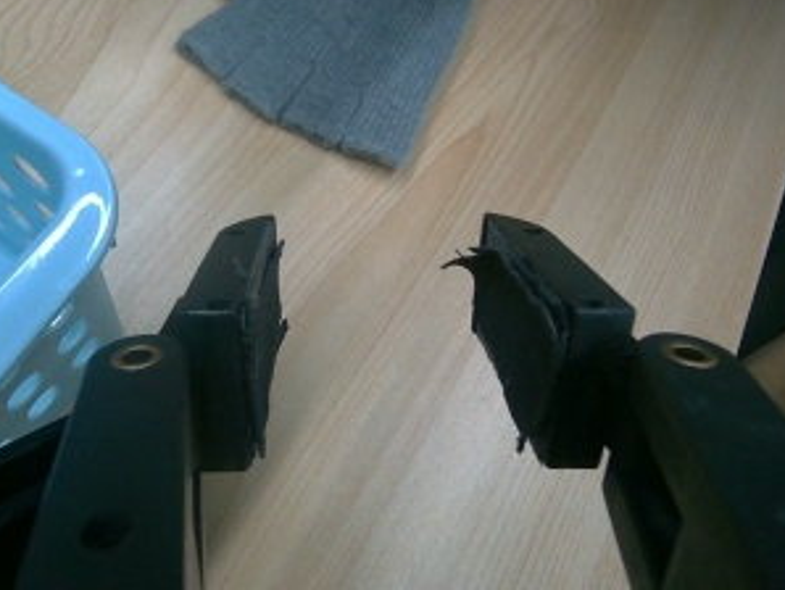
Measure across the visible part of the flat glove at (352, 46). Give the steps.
Actual size ~ 8.7 cm
Edges: (227, 5), (440, 76)
Size in pixels = sqrt((440 - 227)**2 + (76 - 5)**2) = 225 px
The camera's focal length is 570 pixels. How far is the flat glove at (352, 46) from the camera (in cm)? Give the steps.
Depth = focal length * actual size / size in pixels = 570 * 8.7 / 225 = 22.0 cm
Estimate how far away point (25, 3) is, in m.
0.211
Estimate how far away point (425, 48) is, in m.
0.227
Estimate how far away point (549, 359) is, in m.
0.081
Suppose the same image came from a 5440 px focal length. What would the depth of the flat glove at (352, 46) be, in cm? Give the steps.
Depth = focal length * actual size / size in pixels = 5440 * 8.7 / 225 = 210.3 cm
